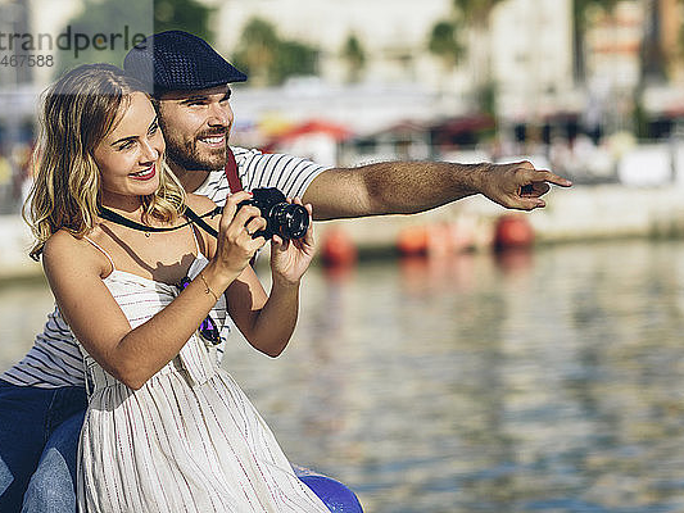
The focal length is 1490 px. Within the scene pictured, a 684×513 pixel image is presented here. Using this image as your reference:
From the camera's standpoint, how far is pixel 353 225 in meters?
32.6

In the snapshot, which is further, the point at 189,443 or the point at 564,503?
the point at 564,503

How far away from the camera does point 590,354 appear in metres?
18.5

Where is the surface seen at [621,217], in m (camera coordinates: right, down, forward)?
(6.89, -0.96, 36.58)

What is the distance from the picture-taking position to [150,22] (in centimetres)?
703

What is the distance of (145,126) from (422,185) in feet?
3.70

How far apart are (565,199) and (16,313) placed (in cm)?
1564

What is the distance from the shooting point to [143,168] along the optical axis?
3.89 m

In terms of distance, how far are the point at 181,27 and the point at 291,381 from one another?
50.3 meters

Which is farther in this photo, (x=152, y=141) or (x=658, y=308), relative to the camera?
(x=658, y=308)

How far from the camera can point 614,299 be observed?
24.9 metres

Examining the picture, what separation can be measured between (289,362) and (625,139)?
33.6 m

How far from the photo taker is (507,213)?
34648 millimetres

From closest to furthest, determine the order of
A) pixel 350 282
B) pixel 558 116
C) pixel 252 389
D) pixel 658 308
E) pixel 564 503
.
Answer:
pixel 564 503 < pixel 252 389 < pixel 658 308 < pixel 350 282 < pixel 558 116

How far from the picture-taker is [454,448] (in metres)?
12.7

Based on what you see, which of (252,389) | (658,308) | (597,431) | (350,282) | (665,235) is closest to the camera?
(597,431)

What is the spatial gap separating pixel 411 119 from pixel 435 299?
3022 centimetres

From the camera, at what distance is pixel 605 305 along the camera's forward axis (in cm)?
2405

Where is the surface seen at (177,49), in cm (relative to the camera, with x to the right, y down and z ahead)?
(-48, -61, 437)

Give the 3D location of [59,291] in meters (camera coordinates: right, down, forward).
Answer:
(-0.71, 0.09, 3.75)

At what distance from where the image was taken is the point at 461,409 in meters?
14.6

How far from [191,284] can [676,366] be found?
14447 mm

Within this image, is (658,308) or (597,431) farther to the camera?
(658,308)
